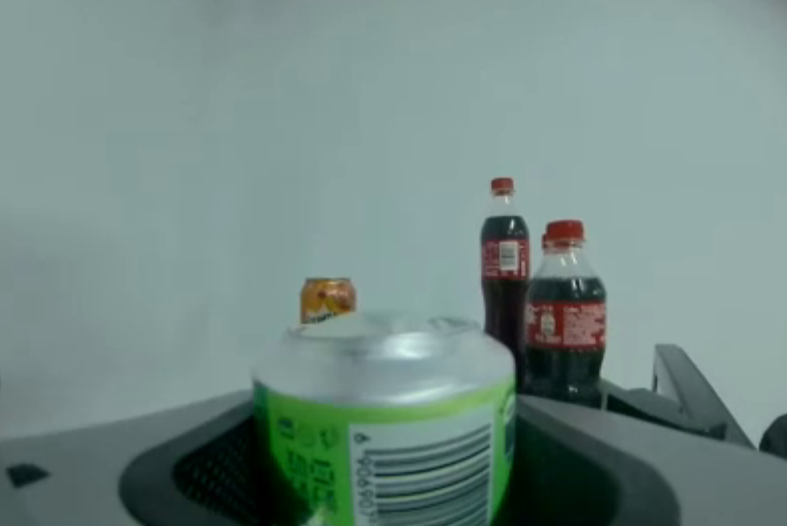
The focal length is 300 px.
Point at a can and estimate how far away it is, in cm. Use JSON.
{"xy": [324, 297], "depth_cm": 31.2}
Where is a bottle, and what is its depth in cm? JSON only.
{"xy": [564, 355], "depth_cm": 18.5}
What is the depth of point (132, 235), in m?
0.64
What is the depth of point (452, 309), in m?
0.72
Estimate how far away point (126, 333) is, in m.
0.60
